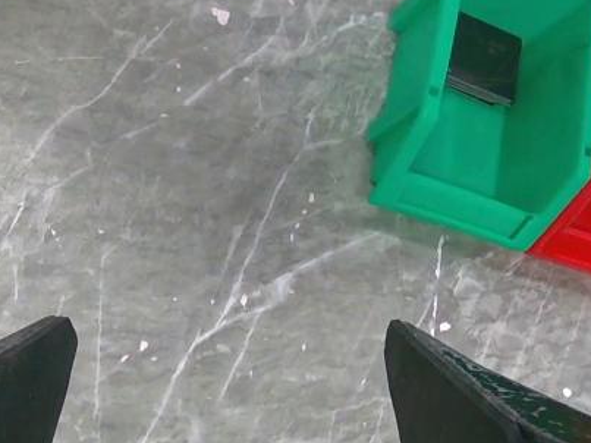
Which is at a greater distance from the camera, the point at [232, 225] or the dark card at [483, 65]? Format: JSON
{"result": "dark card at [483, 65]"}
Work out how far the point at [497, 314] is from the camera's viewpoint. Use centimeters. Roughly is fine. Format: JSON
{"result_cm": 42}
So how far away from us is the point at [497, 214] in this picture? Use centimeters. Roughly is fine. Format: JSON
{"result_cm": 39}
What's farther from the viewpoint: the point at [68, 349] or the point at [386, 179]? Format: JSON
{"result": "point at [386, 179]"}
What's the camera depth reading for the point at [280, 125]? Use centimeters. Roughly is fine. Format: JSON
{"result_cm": 39}
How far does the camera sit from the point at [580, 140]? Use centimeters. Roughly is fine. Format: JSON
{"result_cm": 38}
